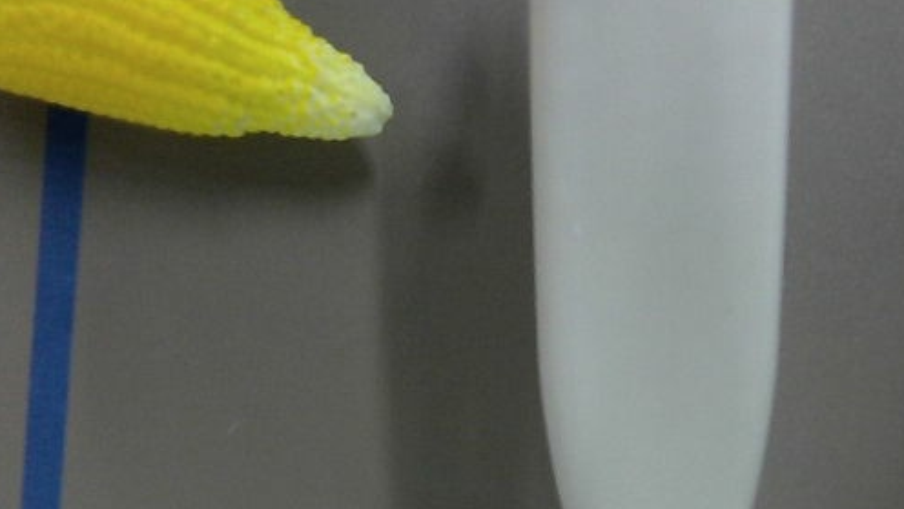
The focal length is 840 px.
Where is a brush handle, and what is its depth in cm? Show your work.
Position in the image: (660, 39)
Endpoints: (542, 377), (773, 377)
Apparent size = 773 − 542 = 231 px
Physical size ≈ 3.3 cm
Distance from the camera = focal length × physical size ÷ apparent size = 840 × 3.3 ÷ 231 = 12.0 cm
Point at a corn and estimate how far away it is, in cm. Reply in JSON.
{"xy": [150, 31], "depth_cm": 18.2}
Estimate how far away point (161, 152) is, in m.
0.217
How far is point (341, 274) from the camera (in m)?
0.222
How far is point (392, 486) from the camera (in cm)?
22.6
